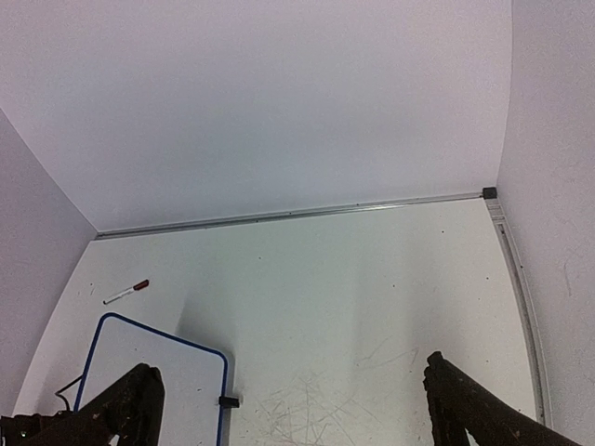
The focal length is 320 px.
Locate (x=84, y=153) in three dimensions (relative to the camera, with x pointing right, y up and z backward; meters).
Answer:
(-0.526, 0.178, -0.688)

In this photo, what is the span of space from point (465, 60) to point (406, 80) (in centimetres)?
10.5

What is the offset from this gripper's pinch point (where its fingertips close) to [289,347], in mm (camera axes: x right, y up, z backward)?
(-4, -149, -400)

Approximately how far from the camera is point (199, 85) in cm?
52.3

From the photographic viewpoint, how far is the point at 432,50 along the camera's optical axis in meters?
0.41

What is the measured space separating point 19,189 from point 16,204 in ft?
0.16

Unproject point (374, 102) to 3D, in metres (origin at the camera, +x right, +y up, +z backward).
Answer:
(0.141, 0.204, -0.503)

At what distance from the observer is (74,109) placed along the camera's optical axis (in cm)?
58.6

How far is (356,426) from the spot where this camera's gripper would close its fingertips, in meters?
0.38

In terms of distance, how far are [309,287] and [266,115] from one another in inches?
12.53

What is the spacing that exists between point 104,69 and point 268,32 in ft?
1.11

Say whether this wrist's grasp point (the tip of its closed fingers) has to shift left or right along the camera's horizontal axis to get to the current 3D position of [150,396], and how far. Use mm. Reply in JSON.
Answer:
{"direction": "left", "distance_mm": 47}

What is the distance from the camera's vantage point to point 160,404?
0.09 m

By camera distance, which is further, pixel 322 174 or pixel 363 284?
pixel 322 174

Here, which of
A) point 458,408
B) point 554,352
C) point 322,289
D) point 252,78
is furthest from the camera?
point 322,289

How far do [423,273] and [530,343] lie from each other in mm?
218

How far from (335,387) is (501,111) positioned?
537 millimetres

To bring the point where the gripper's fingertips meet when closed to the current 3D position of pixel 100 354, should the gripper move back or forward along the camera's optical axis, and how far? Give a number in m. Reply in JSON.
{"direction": "forward", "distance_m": 0.265}

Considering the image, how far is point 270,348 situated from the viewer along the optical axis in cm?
50.2

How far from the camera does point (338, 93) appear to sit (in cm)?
50.2

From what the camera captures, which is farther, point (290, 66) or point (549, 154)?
point (290, 66)

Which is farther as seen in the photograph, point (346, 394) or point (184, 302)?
point (184, 302)

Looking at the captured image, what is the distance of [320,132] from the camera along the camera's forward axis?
567mm

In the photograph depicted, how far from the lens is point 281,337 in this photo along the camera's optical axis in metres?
0.51

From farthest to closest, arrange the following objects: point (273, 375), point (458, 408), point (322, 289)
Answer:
point (322, 289), point (273, 375), point (458, 408)

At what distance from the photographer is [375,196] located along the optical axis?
659 millimetres

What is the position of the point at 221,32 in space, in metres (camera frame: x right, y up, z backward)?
(-0.111, 0.307, -0.444)
